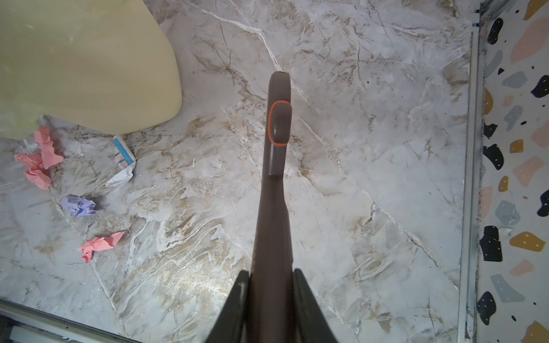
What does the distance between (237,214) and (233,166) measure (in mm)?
84

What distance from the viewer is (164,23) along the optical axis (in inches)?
17.03

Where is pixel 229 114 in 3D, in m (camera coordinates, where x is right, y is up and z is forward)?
(-0.081, 0.104, 0.387)

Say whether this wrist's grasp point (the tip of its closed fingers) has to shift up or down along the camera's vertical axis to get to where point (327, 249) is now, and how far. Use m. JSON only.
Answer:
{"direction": "down", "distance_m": 0.079}

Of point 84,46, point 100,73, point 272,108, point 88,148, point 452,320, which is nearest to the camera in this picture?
point 272,108

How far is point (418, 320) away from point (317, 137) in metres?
0.322

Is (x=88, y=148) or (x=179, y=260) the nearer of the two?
(x=179, y=260)

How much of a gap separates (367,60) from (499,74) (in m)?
0.257

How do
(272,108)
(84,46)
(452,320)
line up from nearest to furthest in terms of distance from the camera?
(272,108) < (84,46) < (452,320)

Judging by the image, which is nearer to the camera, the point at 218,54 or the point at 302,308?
the point at 302,308

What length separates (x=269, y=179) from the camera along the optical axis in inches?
5.87

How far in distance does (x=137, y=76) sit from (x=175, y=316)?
37.3 centimetres

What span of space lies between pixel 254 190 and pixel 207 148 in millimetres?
122

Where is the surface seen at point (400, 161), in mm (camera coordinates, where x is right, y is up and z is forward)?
(234, 15, 346)

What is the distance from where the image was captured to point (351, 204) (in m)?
0.342

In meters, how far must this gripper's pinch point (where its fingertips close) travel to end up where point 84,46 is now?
0.269

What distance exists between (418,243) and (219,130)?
40.3 centimetres

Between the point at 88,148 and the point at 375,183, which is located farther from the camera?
the point at 88,148

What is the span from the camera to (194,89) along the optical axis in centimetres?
40.1

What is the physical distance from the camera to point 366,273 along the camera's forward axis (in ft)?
1.061

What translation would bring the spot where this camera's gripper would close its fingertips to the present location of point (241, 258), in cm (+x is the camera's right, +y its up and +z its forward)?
(-5.0, -9.7, 24.9)

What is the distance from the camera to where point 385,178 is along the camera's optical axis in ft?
1.127

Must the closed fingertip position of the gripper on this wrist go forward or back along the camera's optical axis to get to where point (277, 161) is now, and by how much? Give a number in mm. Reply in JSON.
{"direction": "forward", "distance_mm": 56}

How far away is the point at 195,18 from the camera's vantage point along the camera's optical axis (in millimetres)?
428

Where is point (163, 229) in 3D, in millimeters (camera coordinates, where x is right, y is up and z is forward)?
(-201, -106, 364)

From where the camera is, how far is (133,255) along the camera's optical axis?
361 mm

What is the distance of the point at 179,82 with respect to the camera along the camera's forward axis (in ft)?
1.273
